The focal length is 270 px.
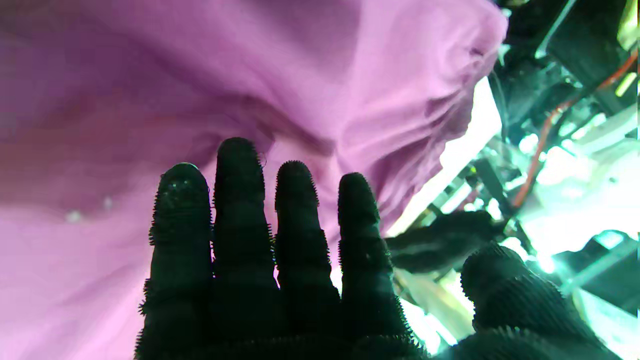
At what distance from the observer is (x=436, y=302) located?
1.470 m

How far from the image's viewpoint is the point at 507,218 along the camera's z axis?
282mm

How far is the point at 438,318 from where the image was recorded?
1.369m

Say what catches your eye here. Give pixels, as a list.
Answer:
- cloth (200,75)

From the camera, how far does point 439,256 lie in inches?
11.64
